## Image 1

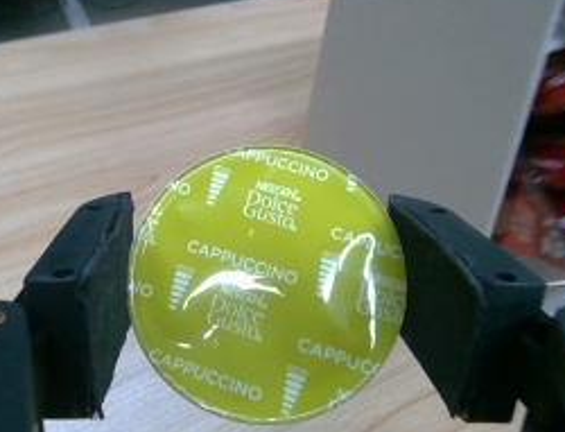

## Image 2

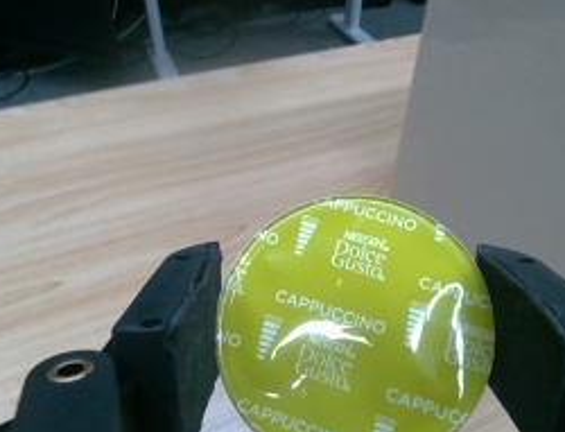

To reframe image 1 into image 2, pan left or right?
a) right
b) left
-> b) left
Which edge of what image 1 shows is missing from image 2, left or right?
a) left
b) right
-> b) right
